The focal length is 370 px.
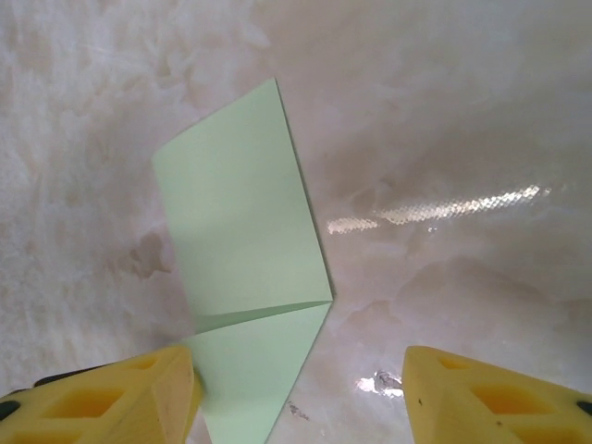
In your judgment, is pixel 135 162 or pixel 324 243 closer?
pixel 324 243

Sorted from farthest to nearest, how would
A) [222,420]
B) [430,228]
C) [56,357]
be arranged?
1. [56,357]
2. [222,420]
3. [430,228]

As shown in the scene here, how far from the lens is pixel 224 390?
0.635 feet

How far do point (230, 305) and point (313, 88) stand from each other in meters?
0.110

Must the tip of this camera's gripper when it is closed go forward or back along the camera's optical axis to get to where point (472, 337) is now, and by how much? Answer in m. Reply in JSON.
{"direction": "forward", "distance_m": 0.023}

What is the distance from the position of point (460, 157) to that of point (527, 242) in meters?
0.032

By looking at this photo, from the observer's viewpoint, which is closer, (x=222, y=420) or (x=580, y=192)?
(x=580, y=192)

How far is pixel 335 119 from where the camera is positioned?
0.450 feet

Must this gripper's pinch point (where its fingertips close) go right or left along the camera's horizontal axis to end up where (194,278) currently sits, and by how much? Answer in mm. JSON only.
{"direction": "left", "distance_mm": 56}

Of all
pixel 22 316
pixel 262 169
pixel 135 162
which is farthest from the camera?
pixel 22 316

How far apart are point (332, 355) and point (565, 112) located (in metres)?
0.114

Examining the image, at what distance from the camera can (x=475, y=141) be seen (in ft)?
0.359

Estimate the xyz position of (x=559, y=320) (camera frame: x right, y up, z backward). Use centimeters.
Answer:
(7.4, -2.7, -10.1)

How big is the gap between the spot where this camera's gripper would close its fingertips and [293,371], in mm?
76

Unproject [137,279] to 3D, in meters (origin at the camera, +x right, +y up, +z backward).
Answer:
(-0.103, -0.035, -0.236)

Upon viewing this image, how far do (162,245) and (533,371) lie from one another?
0.612ft

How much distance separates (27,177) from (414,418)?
384mm

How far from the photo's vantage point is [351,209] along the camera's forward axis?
0.450 ft

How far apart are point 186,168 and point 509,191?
0.151 metres

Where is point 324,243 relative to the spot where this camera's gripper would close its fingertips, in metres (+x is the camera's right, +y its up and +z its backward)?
(0.010, 0.028, -0.053)

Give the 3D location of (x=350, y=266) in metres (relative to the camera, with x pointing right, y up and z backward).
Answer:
(0.021, -0.016, -0.140)

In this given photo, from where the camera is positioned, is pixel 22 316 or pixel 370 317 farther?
pixel 22 316

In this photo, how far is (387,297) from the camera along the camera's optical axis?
0.132 m

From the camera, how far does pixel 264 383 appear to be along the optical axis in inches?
6.89

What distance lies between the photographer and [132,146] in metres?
0.222

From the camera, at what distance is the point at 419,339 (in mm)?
126

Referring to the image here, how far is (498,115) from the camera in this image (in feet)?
0.345
